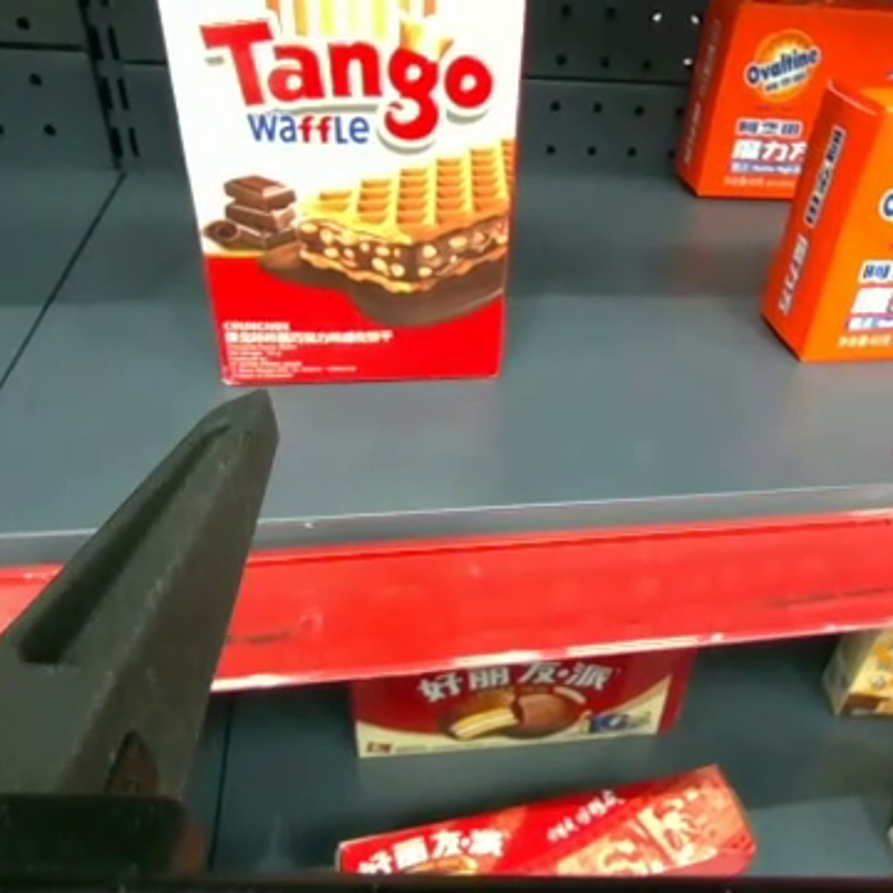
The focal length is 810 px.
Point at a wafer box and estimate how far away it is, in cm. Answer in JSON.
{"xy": [353, 184], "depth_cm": 27.0}
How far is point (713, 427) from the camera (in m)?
0.296
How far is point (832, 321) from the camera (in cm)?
33.0
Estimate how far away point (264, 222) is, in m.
0.270
